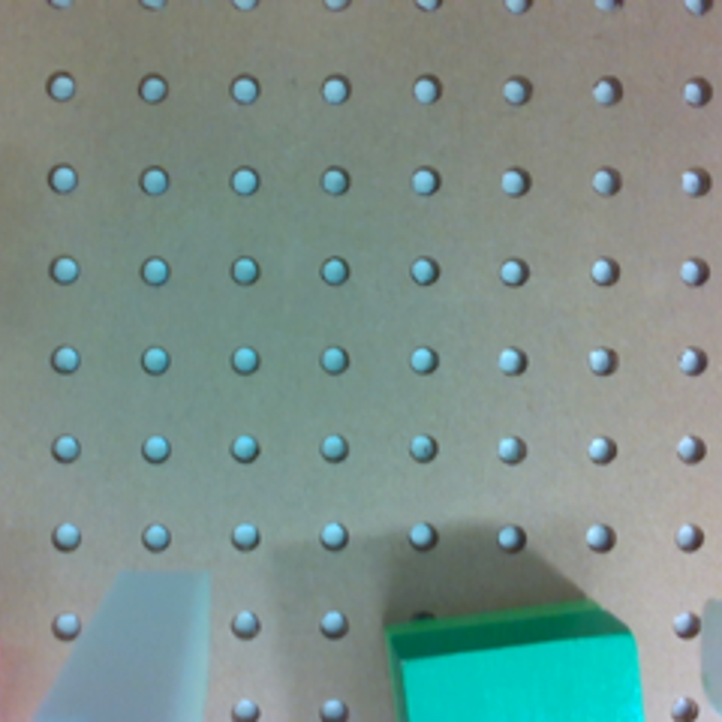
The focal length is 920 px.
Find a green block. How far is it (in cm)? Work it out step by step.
Location: (518, 669)
Endpoints: (392, 661), (639, 661)
Apparent size = 639 - 392 = 247 px
True size ≈ 6.2 cm
Distance = focal length × true size / apparent size = 920 × 6.2 / 247 = 23.1 cm
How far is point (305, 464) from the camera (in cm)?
26.2
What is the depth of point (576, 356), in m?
0.262
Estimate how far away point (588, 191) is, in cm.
26.1
